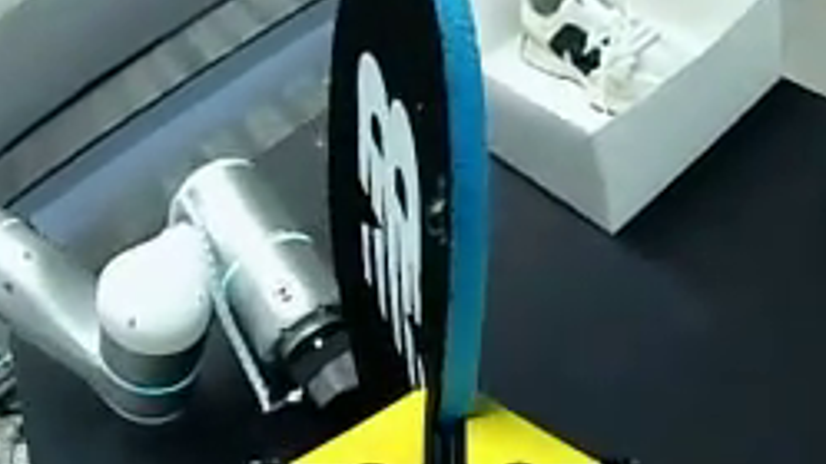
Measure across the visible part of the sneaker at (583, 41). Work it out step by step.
Actual span ≈ 11.2 cm
Opposite edges: (562, 77), (609, 1)
Apparent span = sqrt((609 - 562)^2 + (77 - 1)^2) = 89 px
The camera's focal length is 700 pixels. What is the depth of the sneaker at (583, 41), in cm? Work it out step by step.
Depth = focal length * actual span / apparent span = 700 * 11.2 / 89 = 88.1 cm
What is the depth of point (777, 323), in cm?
55.1
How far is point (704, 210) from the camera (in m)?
0.67
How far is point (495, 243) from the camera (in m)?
0.72
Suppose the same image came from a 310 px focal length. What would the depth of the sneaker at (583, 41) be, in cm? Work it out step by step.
Depth = focal length * actual span / apparent span = 310 * 11.2 / 89 = 39.0 cm
